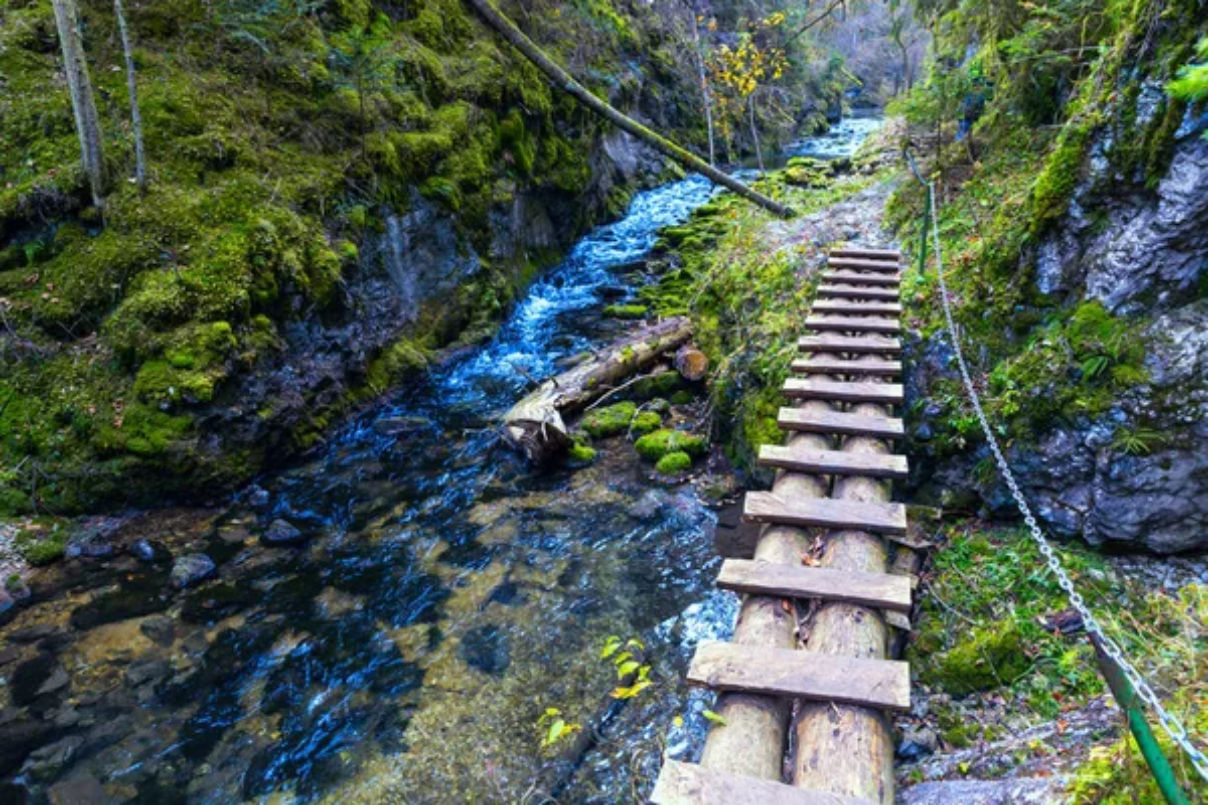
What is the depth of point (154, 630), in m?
5.73
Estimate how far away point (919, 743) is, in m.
4.01
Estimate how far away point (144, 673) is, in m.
5.33
